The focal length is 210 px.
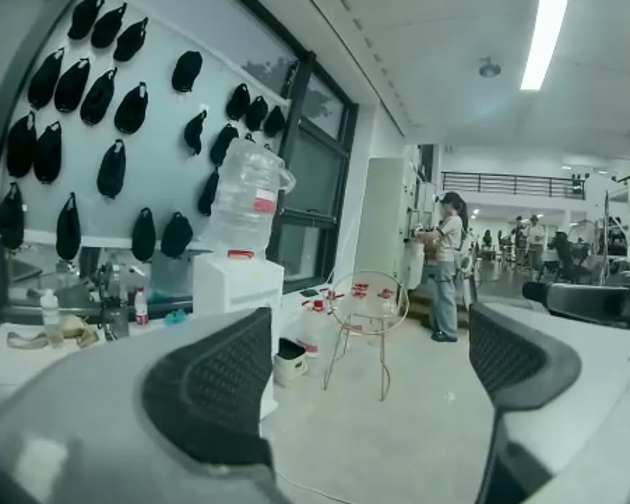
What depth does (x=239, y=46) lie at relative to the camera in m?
1.095

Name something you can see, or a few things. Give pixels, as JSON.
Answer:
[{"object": "person", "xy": [449, 264]}]

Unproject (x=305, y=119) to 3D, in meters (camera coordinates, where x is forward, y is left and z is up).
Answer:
(1.663, 0.137, 1.159)

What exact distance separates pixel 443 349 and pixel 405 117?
321.9cm

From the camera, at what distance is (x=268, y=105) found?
4.724 feet

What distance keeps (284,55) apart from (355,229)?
1.863 metres

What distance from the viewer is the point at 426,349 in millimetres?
1802

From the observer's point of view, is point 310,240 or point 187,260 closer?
point 187,260

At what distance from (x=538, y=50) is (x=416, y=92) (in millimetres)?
1654

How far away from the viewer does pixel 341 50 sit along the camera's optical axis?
1373 mm

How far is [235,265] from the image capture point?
0.864 m

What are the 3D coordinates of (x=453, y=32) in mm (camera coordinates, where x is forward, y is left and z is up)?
(937, -1101, 1898)

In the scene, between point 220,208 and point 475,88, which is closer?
point 220,208

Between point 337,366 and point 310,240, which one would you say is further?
point 310,240

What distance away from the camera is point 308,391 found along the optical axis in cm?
132.8

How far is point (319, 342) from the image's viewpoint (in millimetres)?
1436

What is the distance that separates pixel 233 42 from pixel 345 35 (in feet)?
3.300

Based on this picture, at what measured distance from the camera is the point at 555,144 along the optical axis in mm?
1719
